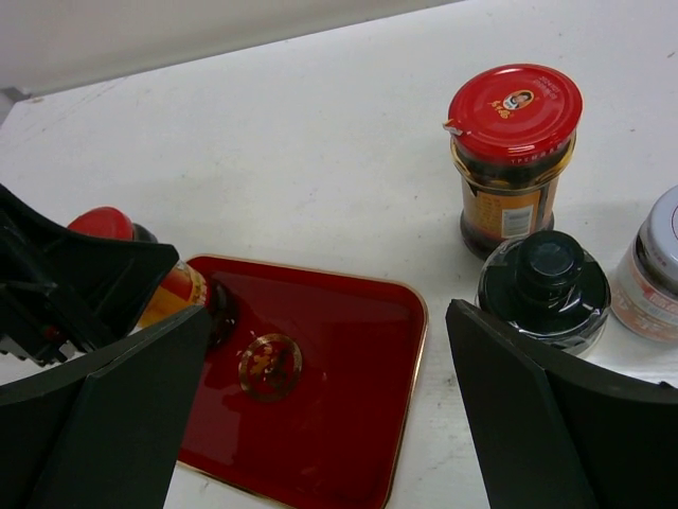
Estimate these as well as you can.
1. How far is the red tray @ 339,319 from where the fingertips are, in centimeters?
18.8 cm
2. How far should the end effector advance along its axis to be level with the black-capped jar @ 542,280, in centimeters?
1.8 cm
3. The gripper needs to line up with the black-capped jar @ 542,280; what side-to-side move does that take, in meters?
0.086 m right
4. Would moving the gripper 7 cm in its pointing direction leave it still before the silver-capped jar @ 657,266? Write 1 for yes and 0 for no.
0
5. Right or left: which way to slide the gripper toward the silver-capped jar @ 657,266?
Right
